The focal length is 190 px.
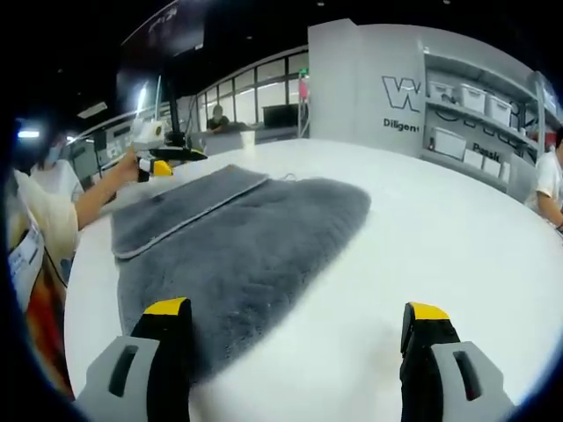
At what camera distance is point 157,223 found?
9.41 inches

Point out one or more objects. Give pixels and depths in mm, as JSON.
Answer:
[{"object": "towel", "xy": [237, 237], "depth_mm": 213}]

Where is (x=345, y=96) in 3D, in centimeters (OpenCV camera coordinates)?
(76.3, -172.9, 212.2)

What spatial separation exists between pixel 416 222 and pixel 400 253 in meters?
0.09

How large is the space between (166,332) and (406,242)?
246 mm

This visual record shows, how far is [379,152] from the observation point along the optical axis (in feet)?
2.45

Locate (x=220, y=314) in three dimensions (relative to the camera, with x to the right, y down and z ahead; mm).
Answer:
(-56, 75, 126)

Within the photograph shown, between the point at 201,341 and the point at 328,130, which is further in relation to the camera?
the point at 328,130

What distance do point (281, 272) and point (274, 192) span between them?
0.598ft

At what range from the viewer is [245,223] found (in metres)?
0.24

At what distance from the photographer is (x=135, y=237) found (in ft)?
0.67

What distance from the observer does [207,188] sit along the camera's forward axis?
0.34 metres

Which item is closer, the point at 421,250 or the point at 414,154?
the point at 421,250

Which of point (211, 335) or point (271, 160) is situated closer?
point (211, 335)

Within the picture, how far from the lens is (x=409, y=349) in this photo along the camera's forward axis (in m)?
0.06

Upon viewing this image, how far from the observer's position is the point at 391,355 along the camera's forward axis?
0.09 metres

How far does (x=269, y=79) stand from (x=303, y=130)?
83.30 inches

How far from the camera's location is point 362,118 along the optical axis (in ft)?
7.12
